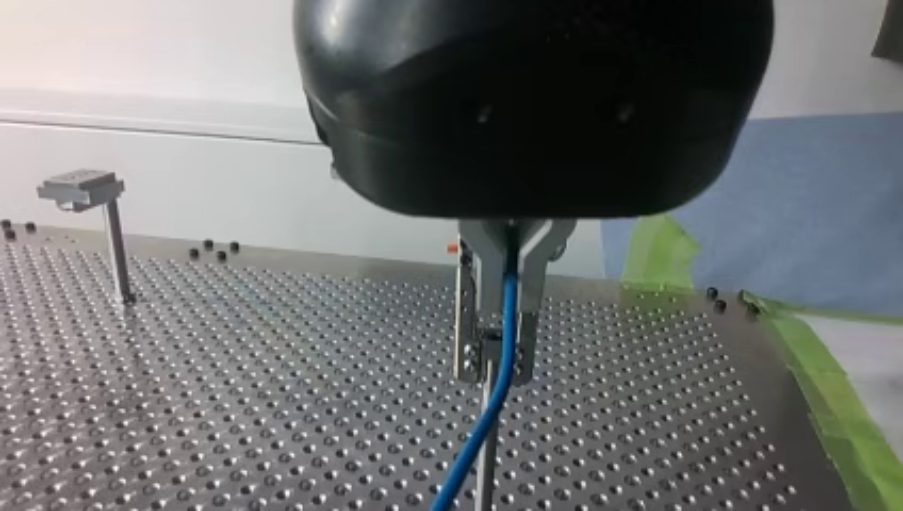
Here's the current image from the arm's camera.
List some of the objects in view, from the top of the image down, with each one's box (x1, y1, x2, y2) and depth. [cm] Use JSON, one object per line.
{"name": "blue sheet", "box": [603, 113, 903, 315], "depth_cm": 84.1}
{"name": "metal post", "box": [102, 200, 134, 304], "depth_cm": 53.5}
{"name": "green tape", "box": [624, 215, 903, 511], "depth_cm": 67.2}
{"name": "metal post", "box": [475, 358, 498, 511], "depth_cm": 28.3}

